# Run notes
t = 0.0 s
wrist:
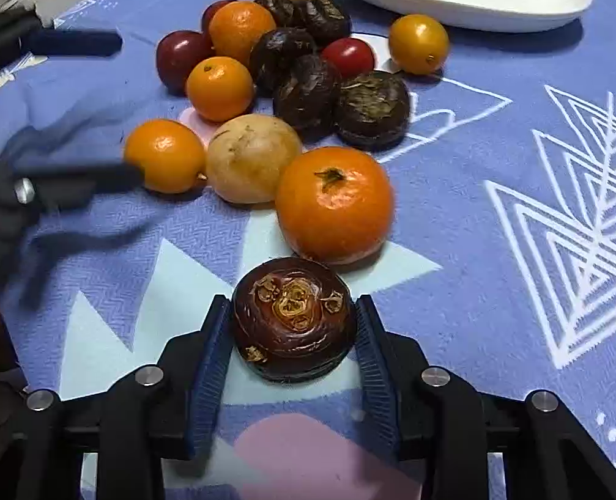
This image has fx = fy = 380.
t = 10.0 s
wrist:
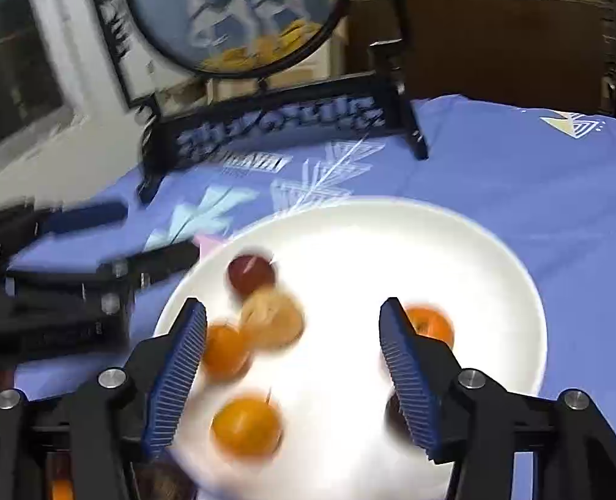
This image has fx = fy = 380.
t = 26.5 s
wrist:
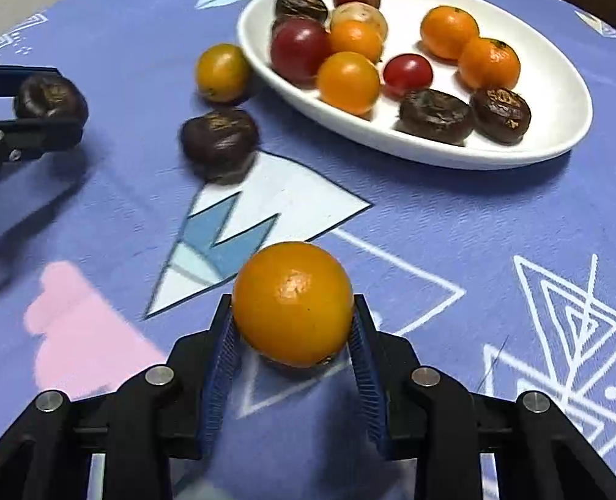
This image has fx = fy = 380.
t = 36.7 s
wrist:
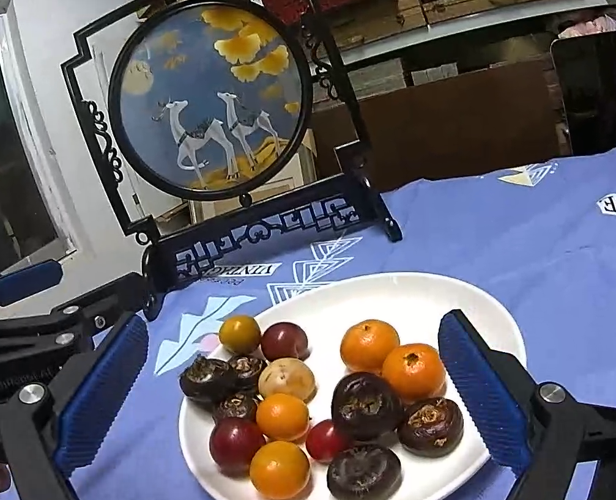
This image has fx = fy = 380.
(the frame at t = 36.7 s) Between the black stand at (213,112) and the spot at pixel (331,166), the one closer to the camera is the black stand at (213,112).
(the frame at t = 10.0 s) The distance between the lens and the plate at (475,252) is 26.1 cm.
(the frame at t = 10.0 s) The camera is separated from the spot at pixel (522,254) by 27.6 cm.
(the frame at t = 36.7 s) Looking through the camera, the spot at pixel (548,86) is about 86.7 cm away.
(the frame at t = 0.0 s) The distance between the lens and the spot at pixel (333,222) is 12.1 cm.
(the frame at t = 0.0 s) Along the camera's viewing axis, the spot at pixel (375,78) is 16.6 cm out.
